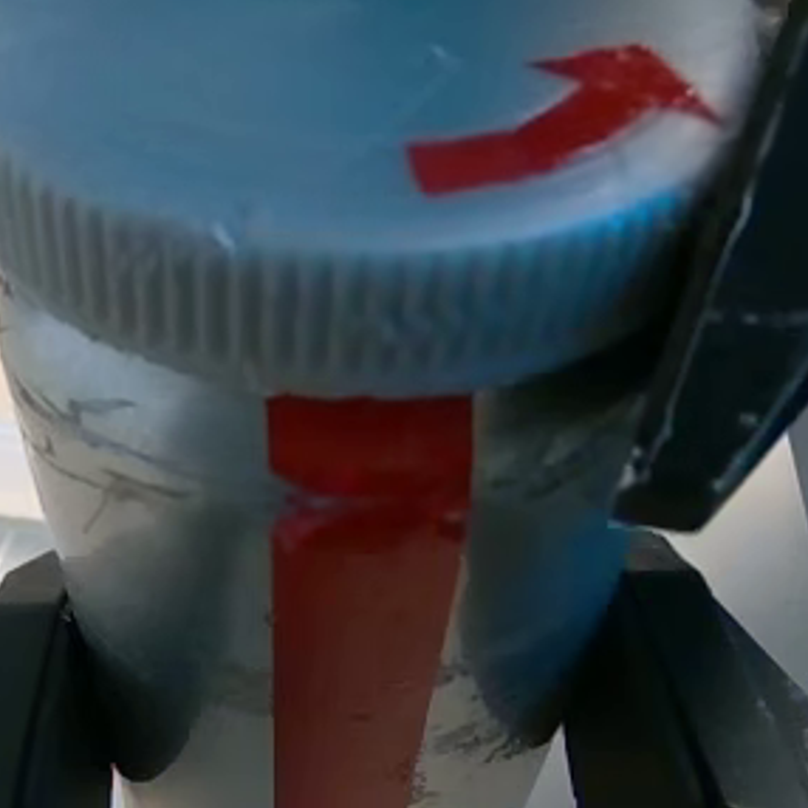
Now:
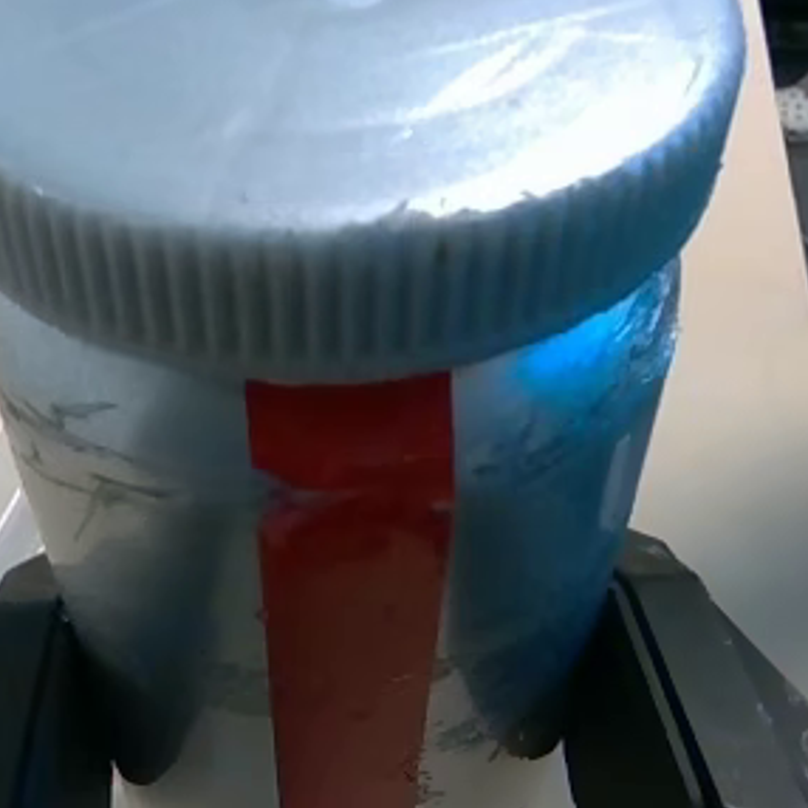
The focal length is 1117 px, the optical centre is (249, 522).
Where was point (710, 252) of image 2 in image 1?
hidden
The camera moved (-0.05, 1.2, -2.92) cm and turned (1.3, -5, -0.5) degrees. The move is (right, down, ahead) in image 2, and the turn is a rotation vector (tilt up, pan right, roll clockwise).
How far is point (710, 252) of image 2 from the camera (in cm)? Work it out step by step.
Match in image 1: hidden, so can't triangulate
Estimated depth ≈ 40.9 cm
